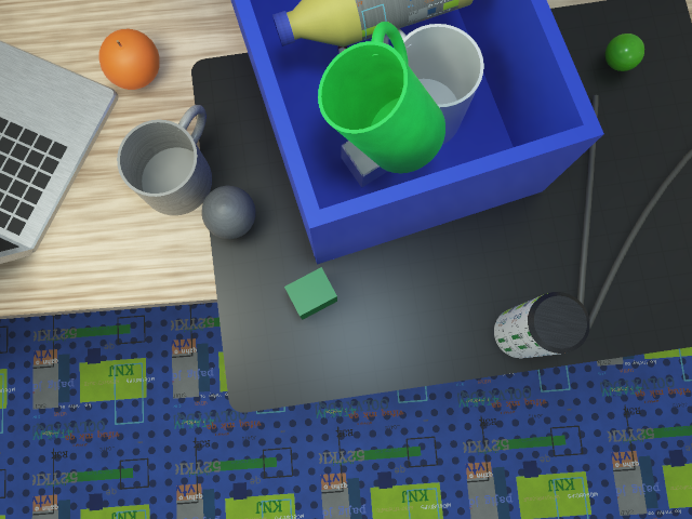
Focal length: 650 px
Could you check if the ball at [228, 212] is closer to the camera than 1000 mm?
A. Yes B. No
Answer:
A
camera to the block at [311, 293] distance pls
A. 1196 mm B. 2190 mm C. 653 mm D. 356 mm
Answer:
C
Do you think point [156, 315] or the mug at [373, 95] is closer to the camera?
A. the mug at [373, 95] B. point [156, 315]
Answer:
A
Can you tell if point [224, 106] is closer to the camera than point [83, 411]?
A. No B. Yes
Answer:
B
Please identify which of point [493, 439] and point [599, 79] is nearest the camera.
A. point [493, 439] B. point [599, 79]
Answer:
B
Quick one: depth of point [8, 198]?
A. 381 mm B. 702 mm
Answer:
B
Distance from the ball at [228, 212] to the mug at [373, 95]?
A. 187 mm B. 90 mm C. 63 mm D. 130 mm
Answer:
A
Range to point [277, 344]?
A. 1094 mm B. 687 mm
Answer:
B
